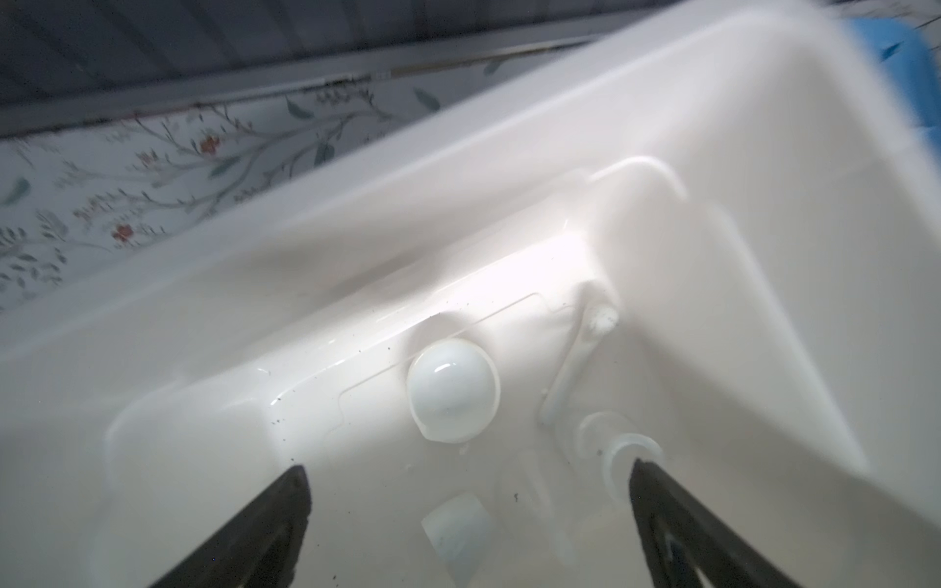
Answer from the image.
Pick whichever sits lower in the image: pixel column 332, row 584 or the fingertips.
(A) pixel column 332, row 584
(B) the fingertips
A
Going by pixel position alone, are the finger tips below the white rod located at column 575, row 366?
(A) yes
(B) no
A
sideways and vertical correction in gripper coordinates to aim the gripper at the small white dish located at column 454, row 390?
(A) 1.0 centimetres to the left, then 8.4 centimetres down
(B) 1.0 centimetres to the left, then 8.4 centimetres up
A
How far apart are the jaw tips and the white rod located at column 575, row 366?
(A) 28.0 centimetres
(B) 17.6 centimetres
B
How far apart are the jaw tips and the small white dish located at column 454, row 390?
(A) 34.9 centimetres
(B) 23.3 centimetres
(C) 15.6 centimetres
C
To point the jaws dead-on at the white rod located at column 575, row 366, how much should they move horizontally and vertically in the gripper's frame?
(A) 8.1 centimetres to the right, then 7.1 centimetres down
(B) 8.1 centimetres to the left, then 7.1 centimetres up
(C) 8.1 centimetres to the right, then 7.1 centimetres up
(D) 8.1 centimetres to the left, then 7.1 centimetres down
A
